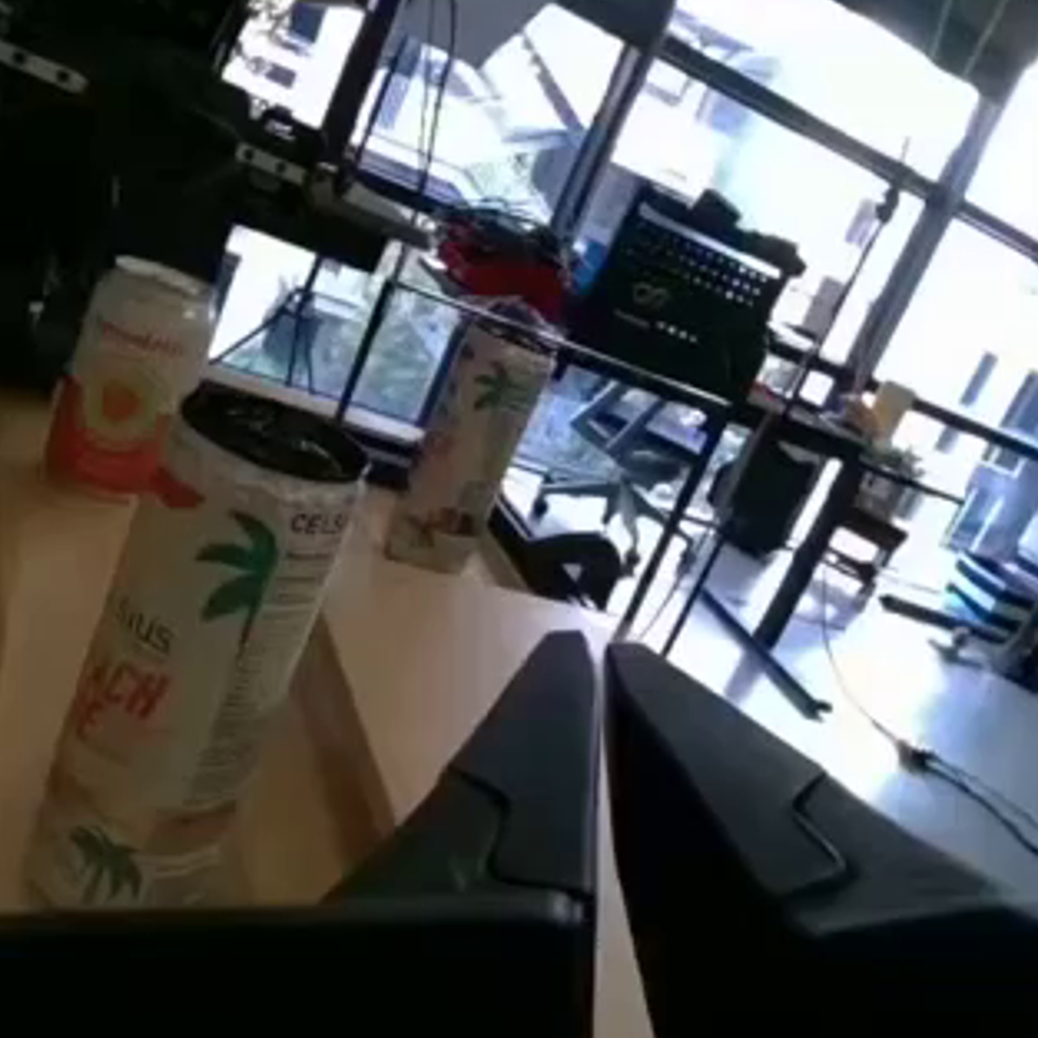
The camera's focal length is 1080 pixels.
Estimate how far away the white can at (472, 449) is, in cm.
65.3
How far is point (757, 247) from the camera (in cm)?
258.3
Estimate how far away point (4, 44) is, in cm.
48.6
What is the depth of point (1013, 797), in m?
3.339
